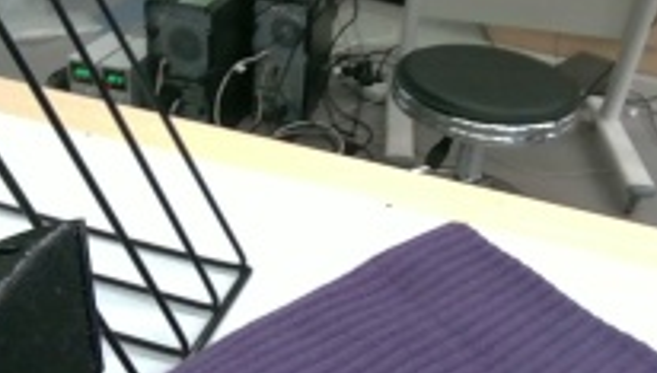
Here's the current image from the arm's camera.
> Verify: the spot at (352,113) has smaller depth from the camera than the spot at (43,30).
Yes
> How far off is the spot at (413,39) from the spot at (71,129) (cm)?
approx 152 centimetres
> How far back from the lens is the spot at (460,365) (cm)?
Close to 28 centimetres.
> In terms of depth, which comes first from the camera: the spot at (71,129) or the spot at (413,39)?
the spot at (71,129)
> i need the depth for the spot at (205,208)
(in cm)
39 centimetres, roughly.
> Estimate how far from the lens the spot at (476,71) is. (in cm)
Roughly 121 centimetres from the viewpoint.
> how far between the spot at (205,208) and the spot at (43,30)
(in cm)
About 225 centimetres.
